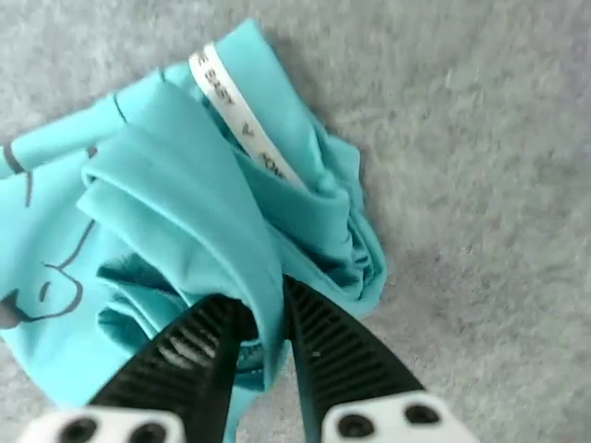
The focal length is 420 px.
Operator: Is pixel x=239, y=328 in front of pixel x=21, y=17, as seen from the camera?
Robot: Yes.
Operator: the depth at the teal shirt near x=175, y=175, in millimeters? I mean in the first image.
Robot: ~113 mm.
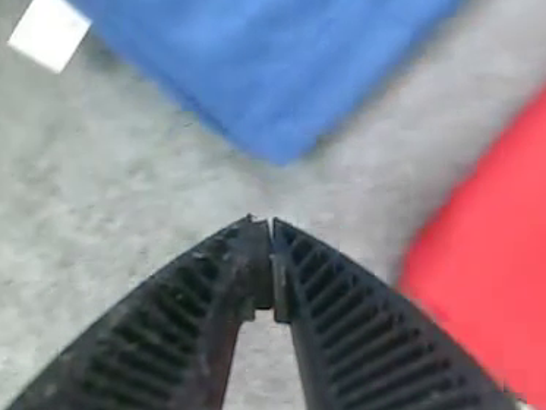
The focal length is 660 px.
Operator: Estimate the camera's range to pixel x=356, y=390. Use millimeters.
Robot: ~92 mm.
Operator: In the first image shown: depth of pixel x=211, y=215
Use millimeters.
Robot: ~114 mm.
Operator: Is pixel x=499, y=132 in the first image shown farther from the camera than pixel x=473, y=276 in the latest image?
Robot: No.
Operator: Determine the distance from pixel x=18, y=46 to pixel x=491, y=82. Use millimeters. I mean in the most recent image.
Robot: ~134 mm.
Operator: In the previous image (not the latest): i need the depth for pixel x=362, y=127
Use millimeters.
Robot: ~162 mm.
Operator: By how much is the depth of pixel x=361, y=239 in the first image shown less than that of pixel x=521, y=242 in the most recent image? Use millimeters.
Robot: 36 mm.
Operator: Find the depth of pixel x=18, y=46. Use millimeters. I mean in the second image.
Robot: ~173 mm.
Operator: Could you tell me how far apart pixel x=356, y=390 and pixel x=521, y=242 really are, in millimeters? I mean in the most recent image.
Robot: ~118 mm.
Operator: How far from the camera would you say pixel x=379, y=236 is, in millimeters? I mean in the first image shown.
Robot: ~178 mm.
